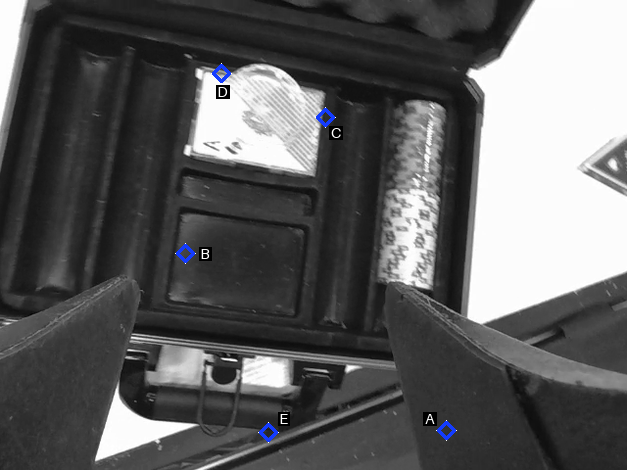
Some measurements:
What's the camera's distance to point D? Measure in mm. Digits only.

300

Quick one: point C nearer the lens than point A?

No

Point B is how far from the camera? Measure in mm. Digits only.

300

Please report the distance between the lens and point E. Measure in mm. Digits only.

315

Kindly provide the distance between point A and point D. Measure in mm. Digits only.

275

